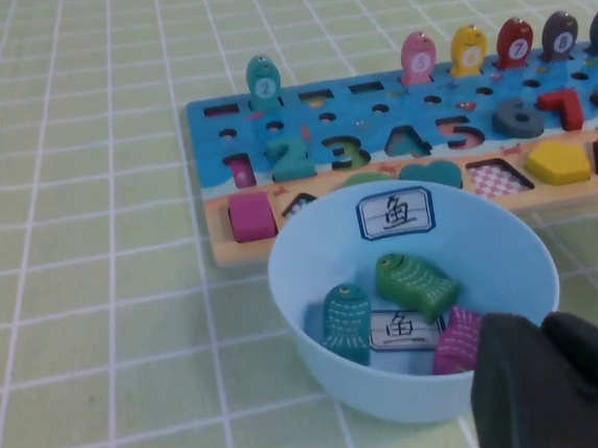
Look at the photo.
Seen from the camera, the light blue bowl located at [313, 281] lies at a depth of 29.5 centimeters.
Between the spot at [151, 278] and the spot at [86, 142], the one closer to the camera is the spot at [151, 278].
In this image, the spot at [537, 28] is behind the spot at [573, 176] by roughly 18.0 centimeters.
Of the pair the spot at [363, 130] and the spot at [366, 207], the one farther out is the spot at [363, 130].
